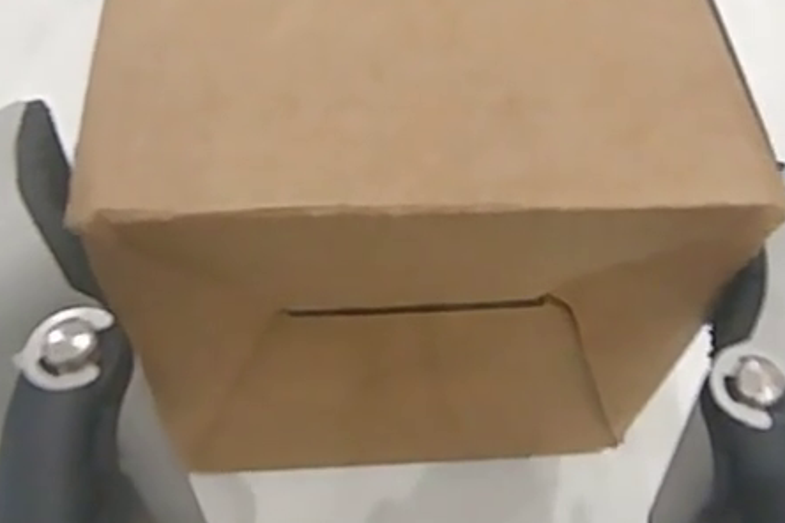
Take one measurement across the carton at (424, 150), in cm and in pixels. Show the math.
Actual size ≈ 7.9 cm
Endpoints: (78, 137), (777, 165)
Apparent size = √((777 − 78)² + (165 − 137)²) = 700 px
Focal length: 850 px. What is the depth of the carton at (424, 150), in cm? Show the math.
Depth = focal length × actual size ÷ apparent size = 850 × 7.9 ÷ 700 = 9.6 cm
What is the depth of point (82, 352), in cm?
8.1
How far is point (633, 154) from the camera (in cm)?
9.7
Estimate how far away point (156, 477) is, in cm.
8.4
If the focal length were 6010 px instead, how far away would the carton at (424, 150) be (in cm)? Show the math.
Depth = focal length × actual size ÷ apparent size = 6010 × 7.9 ÷ 700 = 67.8 cm
